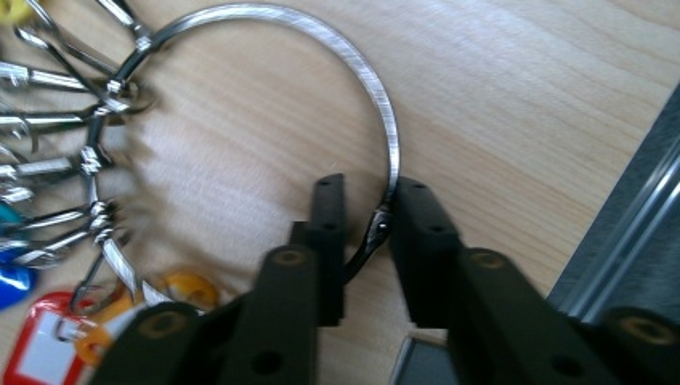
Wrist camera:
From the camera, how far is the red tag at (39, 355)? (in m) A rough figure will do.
~0.11m
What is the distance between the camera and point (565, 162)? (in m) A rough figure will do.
~0.11m
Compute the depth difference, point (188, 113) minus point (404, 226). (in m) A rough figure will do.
~0.02m
